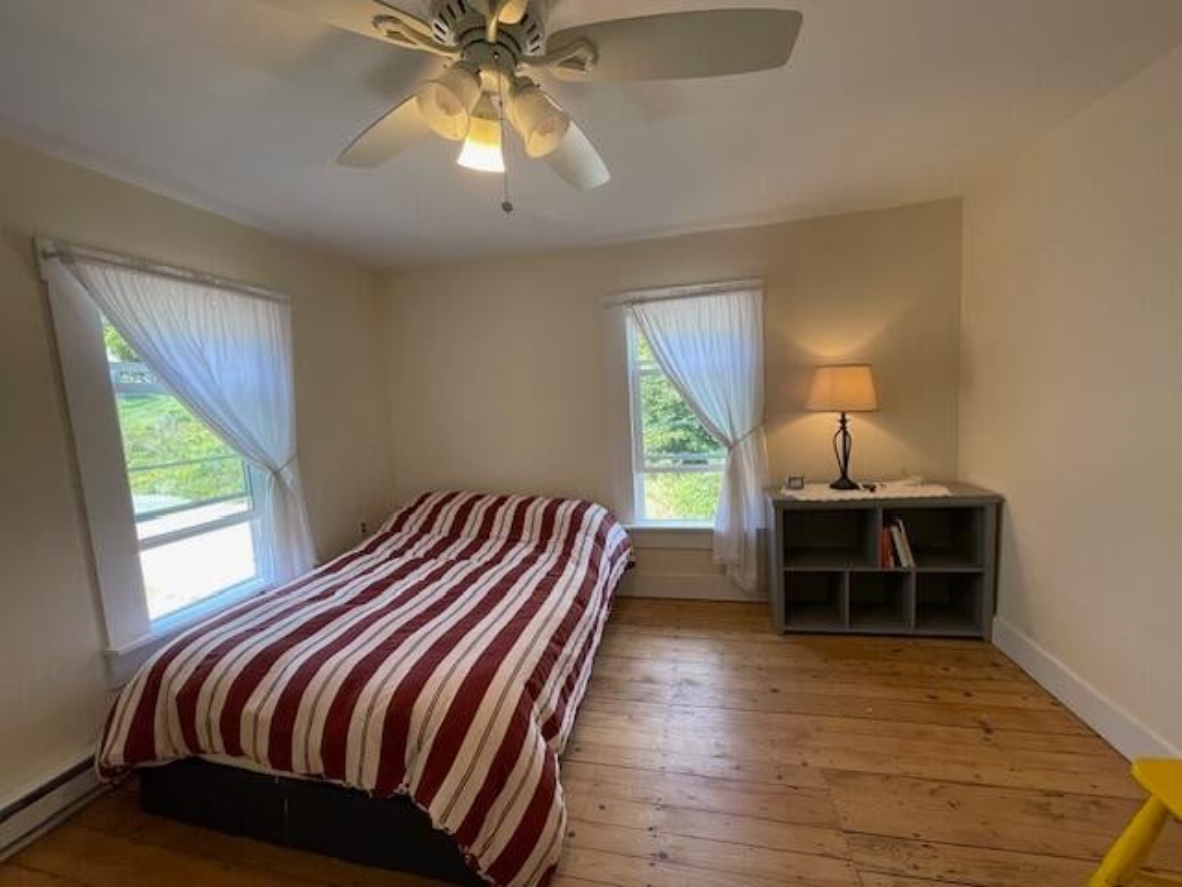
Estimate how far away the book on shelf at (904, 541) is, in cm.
250.8
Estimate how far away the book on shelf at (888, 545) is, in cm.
251.2
